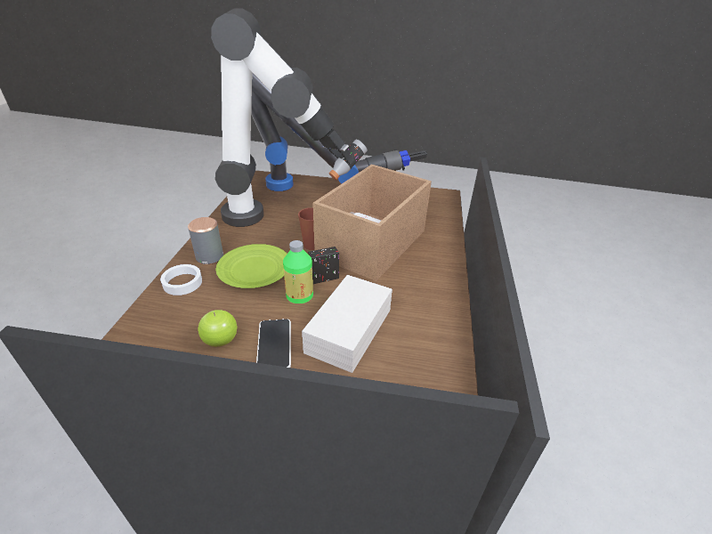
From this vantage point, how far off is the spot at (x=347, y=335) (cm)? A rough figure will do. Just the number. 85
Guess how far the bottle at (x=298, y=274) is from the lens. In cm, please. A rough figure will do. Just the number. 97
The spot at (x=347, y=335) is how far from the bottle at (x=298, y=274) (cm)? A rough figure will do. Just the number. 21
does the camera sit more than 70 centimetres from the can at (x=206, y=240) Yes.
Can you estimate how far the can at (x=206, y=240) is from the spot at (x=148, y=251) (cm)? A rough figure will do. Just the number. 179
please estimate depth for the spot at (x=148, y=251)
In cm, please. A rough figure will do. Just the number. 263
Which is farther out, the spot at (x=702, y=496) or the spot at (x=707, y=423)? spot at (x=707, y=423)
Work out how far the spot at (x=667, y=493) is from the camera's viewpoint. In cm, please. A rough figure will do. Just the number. 153
